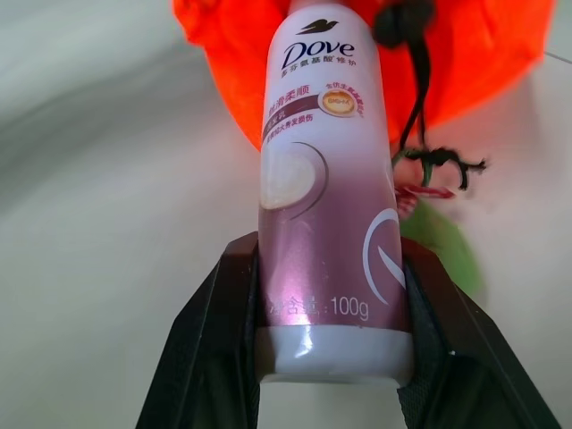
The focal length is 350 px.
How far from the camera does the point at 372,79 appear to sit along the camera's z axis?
0.100 meters

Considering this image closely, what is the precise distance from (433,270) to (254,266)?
1.48 inches

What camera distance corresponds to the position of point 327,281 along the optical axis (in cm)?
6.7

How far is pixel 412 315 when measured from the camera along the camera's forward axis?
0.070 metres

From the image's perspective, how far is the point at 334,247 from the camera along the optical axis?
0.230 feet

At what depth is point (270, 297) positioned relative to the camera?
0.233 ft

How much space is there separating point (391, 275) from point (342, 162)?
2.7 cm

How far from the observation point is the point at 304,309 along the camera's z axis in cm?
6.6

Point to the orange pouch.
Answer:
(483, 54)

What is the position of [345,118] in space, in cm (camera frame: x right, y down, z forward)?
(1.6, -2.4, 8.7)

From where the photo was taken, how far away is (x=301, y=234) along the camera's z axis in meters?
0.073

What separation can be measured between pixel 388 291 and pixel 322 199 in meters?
0.023

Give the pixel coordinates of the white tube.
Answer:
[330, 189]

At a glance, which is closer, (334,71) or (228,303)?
(228,303)

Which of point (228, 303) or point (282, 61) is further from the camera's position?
point (282, 61)

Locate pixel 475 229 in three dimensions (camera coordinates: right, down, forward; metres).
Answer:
(0.075, 0.006, 0.136)

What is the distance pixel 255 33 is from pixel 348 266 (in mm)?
103

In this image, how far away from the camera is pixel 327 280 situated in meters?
0.067
